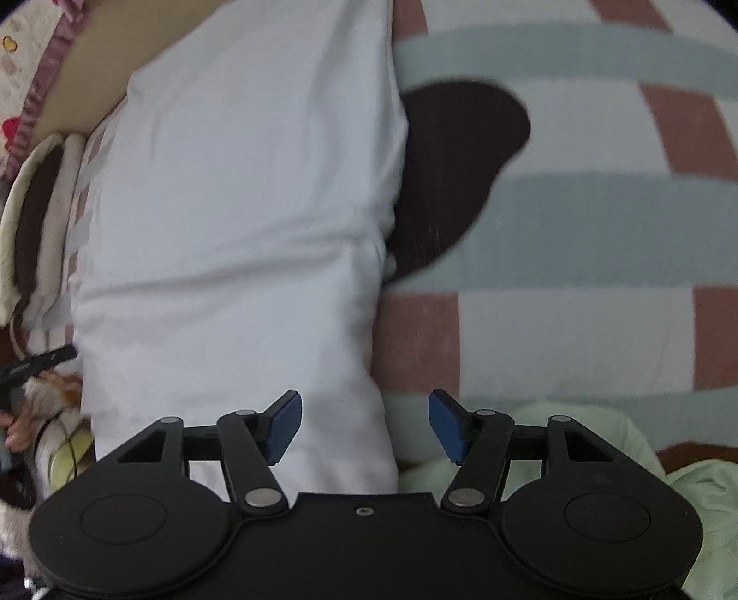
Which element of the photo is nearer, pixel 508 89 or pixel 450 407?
pixel 450 407

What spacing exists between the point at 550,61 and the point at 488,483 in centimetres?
23.1

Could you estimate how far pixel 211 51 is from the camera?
0.273 meters

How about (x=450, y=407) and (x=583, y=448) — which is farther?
(x=450, y=407)

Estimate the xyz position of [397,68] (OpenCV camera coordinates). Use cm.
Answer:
(2.1, -17.3, 18.8)

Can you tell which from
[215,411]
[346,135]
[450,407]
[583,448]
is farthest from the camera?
[215,411]

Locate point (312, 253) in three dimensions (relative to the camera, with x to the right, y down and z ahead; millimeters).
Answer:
(-32, -40, 199)

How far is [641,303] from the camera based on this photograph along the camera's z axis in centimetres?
13.1

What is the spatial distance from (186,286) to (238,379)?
96mm

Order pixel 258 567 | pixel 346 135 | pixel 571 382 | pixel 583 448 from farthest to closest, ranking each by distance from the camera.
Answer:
pixel 346 135
pixel 571 382
pixel 583 448
pixel 258 567

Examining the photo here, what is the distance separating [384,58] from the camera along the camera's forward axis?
18.4 cm

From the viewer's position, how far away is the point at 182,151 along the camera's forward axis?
0.904 feet

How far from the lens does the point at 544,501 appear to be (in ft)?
0.169

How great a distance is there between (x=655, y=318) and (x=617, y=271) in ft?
0.105

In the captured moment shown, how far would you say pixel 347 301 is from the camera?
0.186 metres

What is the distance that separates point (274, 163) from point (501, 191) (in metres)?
0.154

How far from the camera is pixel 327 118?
0.199 metres

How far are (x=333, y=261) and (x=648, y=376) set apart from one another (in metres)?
0.183

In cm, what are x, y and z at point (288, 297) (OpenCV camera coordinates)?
(-4.8, -1.4, 20.7)

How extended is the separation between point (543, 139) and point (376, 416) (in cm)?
18.1

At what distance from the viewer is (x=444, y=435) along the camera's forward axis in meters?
0.104

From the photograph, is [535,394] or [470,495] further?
[535,394]

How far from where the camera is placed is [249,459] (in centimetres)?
7.0
